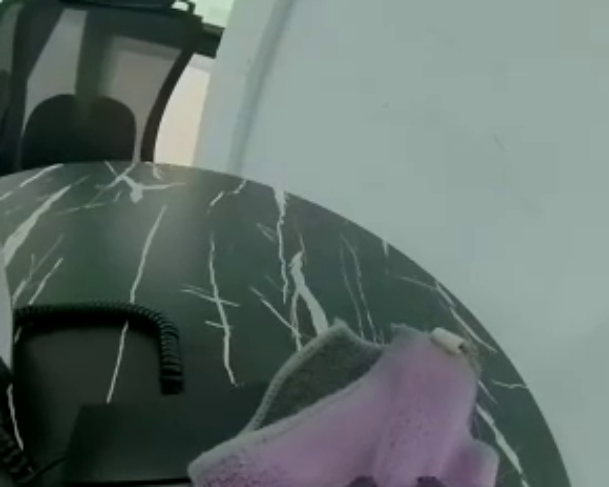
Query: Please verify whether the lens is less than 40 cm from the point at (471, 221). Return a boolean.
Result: False
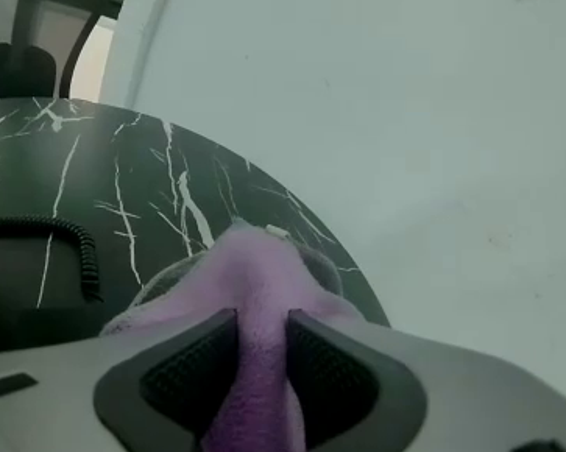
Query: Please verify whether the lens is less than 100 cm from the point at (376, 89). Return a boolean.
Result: True
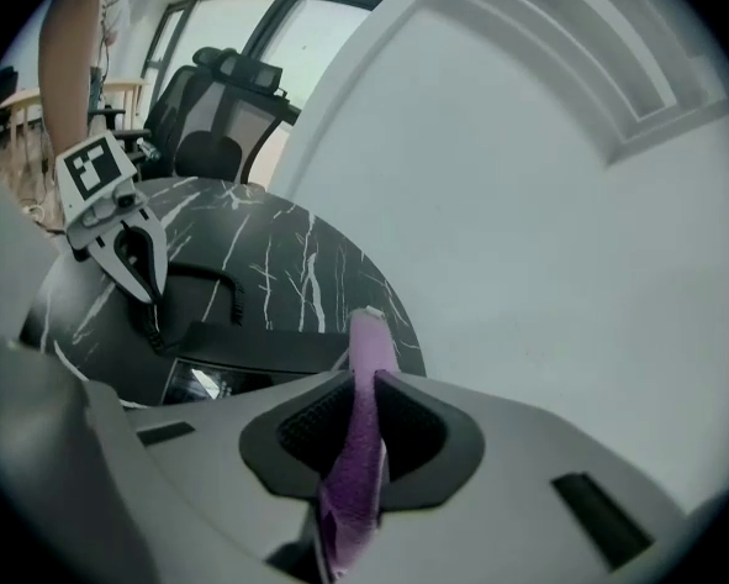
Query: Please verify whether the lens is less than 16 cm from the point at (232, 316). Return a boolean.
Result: False
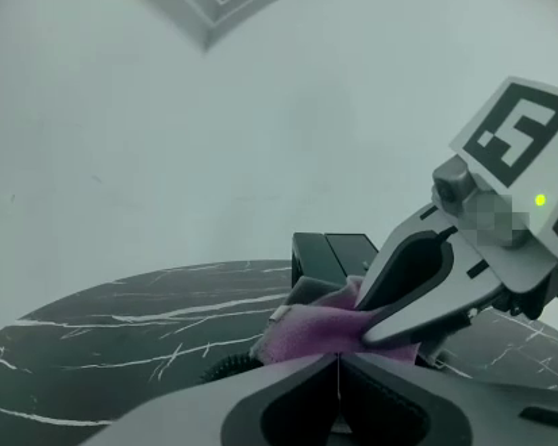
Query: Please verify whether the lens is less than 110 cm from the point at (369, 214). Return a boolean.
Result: True
